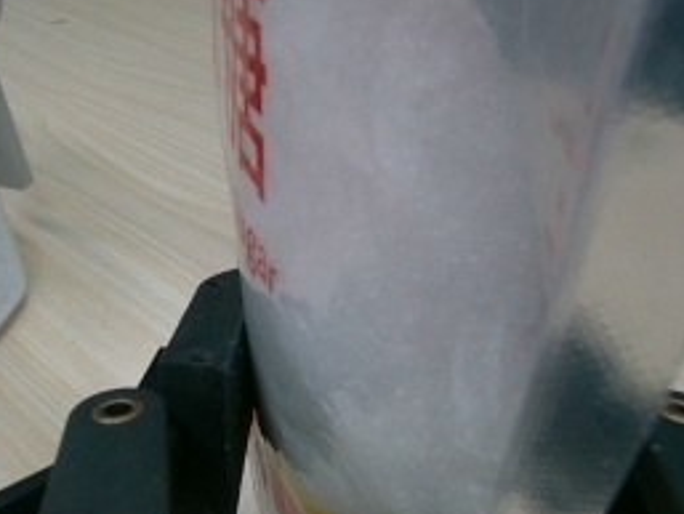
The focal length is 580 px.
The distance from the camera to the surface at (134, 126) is 37 centimeters.
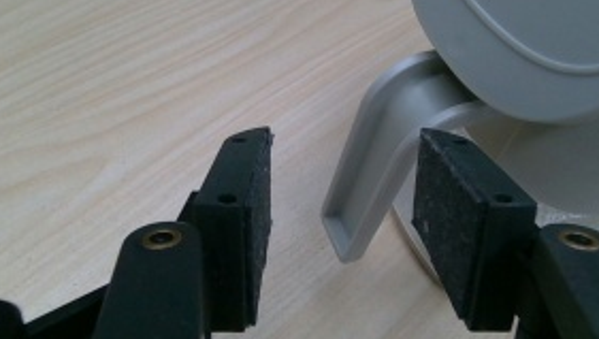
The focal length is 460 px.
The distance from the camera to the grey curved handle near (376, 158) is 12 centimeters.
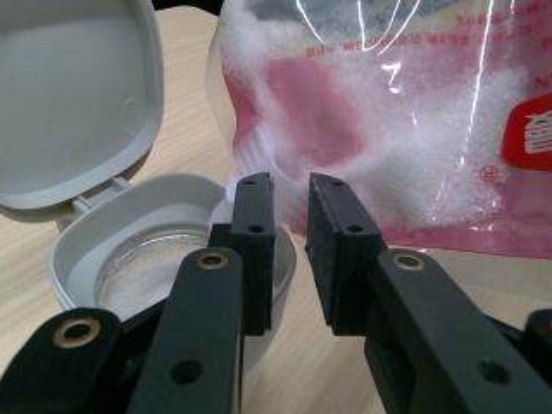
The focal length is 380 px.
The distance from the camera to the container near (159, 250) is 16 centimeters.
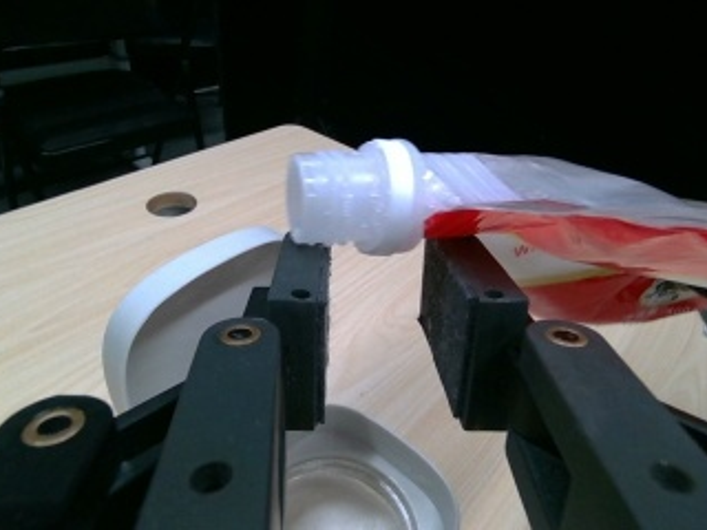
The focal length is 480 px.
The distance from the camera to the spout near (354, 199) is 10 centimeters.
